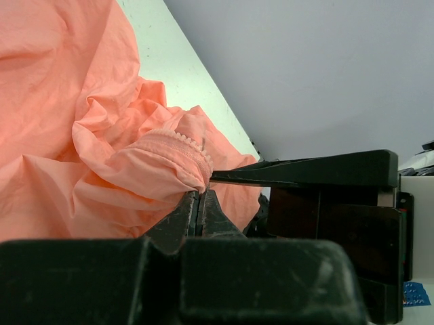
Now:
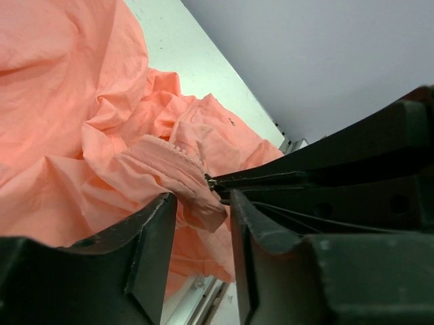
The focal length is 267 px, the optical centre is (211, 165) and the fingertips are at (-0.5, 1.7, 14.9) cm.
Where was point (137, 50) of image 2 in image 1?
[129, 55]
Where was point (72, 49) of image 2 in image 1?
[59, 46]
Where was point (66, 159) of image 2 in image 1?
[46, 159]
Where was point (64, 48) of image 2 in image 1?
[51, 43]
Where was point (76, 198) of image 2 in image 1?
[58, 201]
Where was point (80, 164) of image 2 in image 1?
[63, 166]
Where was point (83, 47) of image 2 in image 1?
[71, 44]
